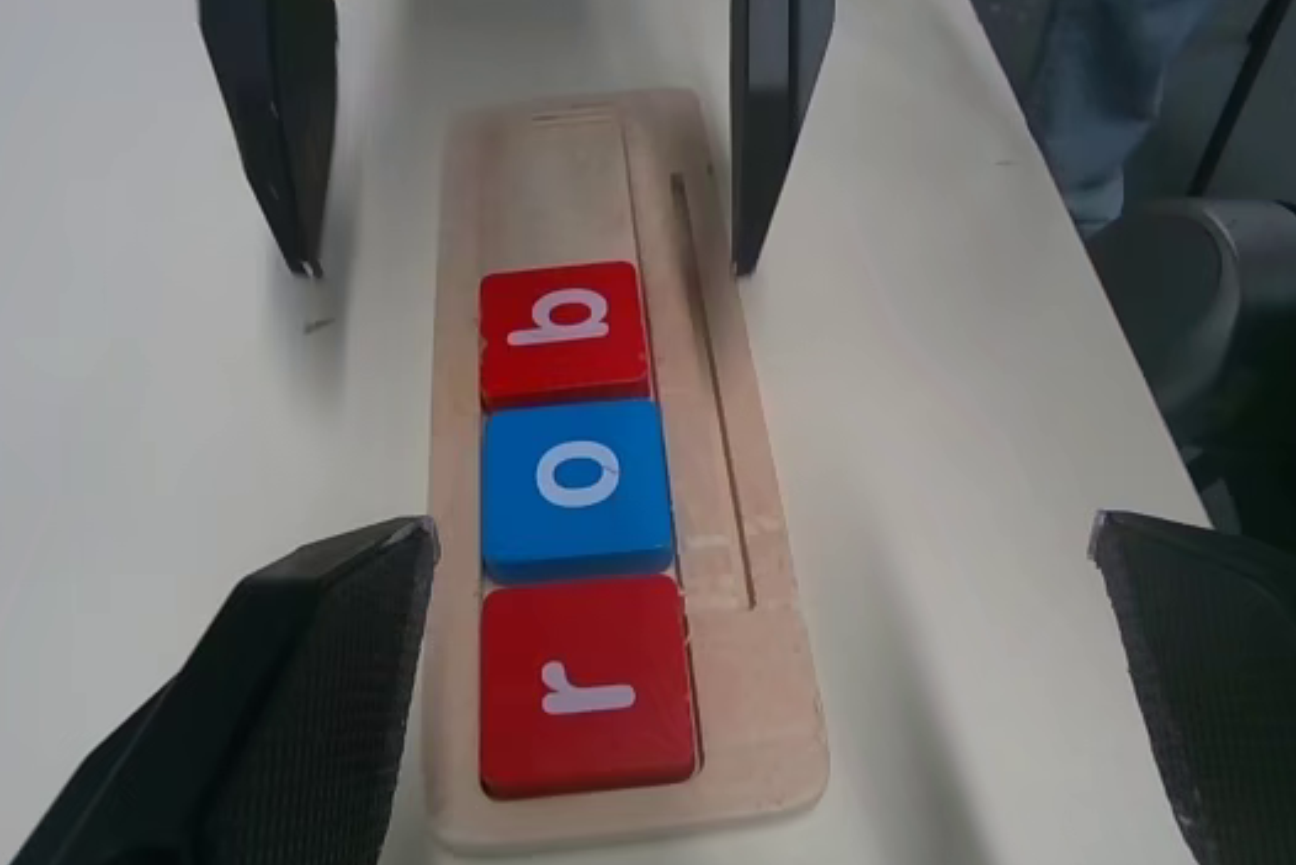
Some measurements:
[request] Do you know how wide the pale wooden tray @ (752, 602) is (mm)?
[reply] approximately 56 millimetres
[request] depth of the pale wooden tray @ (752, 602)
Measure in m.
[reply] approximately 0.147 metres
